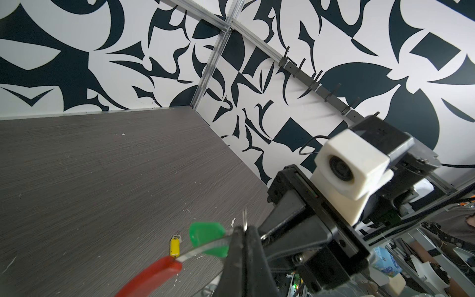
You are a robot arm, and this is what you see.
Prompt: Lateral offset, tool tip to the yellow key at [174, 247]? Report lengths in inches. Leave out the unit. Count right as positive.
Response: -6.5

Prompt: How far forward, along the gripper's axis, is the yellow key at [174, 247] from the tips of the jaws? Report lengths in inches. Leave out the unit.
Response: 7.6

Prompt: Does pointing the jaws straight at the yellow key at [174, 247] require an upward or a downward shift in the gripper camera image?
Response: down

